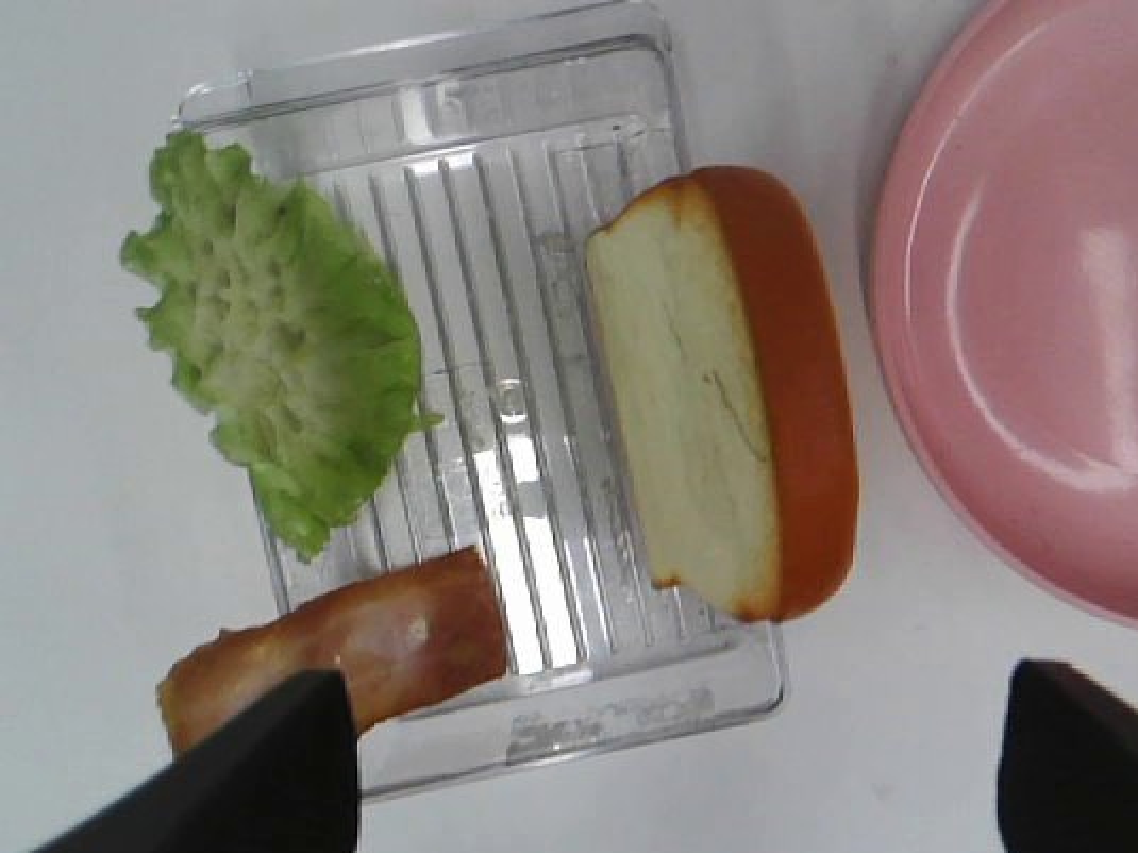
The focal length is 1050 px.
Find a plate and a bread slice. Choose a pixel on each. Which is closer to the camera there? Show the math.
Plate: pixel (1117, 266), depth ≈ 33.1 cm
Bread slice: pixel (715, 320), depth ≈ 21.4 cm
Comparison: 21.4 < 33.1
Closer to the camera: bread slice
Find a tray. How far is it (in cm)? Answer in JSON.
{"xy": [475, 149], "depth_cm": 32.7}
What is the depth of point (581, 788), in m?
0.34
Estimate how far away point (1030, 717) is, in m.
0.11
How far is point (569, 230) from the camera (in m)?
0.33
